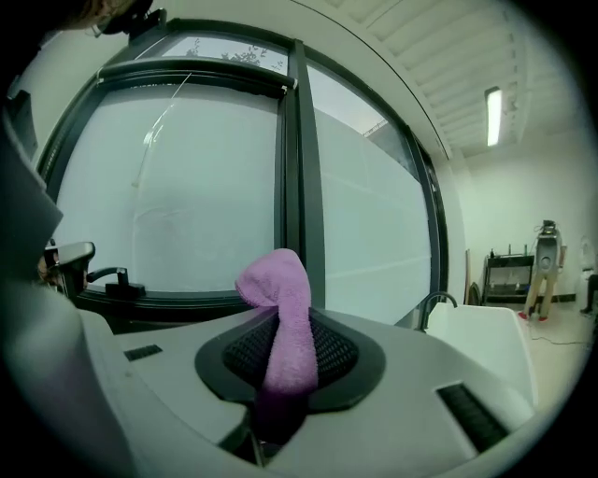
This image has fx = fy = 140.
<question>Where along the depth axis is pixel (314,216), counting from the camera?</question>
<answer>37.1cm</answer>
<question>So how far away from us is the cloth at (282,309) in this picture?</question>
<answer>9.9cm</answer>
<question>What's the depth of the dark vertical mullion at (304,178) in this frame?</question>
<answer>35.6cm</answer>
<question>the camera and pixel (364,188) more than 75cm apart? Yes or no?</question>
<answer>No</answer>
<question>Is pixel (334,204) set back farther from the camera than pixel (314,239)? Yes or no?</question>
<answer>Yes</answer>
<question>farther from camera: pixel (412,134) than pixel (336,212)? Yes or no?</question>
<answer>Yes</answer>
<question>How far is it from the dark vertical mullion at (304,178) over to the cloth at (282,309)?</question>
<answer>33.3cm</answer>
